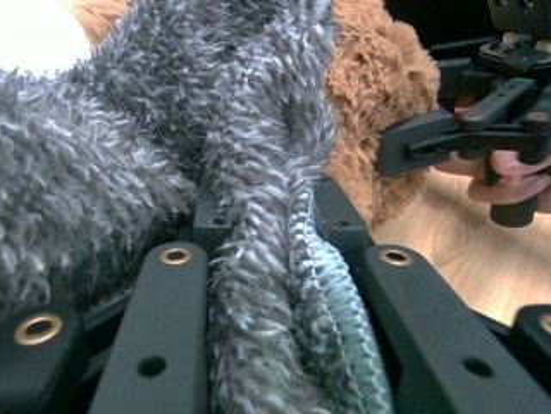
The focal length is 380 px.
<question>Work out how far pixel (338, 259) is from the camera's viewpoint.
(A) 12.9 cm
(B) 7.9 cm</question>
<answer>(B) 7.9 cm</answer>
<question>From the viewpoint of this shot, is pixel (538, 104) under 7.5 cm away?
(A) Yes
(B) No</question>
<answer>(B) No</answer>
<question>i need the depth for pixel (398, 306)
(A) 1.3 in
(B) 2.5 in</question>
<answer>(B) 2.5 in</answer>
